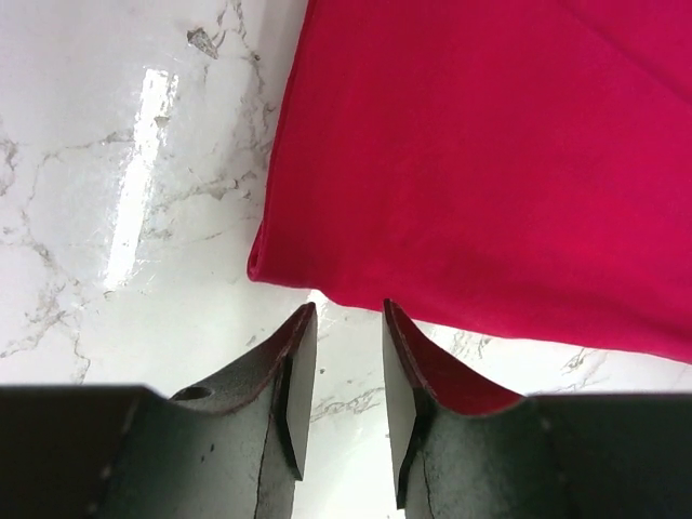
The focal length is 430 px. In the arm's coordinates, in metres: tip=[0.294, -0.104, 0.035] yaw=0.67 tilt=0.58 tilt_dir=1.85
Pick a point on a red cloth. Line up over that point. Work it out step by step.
Red cloth: at (481, 168)
Going straight down, the gripper lands at: (334, 289)
Gap right in the image ≈ 0.059 m
Gap up in the image ≈ 0.046 m
Image right, in the arm's axes = (cos(yaw), sin(yaw)) = (cos(0.67), sin(0.67)) = (0.784, 0.621)
Image up, in the arm's axes = (-sin(yaw), cos(yaw)) = (-0.621, 0.784)
Move = gap right × image right + gap up × image up = 0.059 × (0.784, 0.621) + 0.046 × (-0.621, 0.784) = (0.018, 0.073) m
Target = tip + move = (0.294, -0.104) + (0.018, 0.073) = (0.312, -0.031) m
Length of the move = √(0.018² + 0.073²) = 0.075 m
Lined up before moving (within 0.02 m)? 0.075 ≥ 0.02, so no
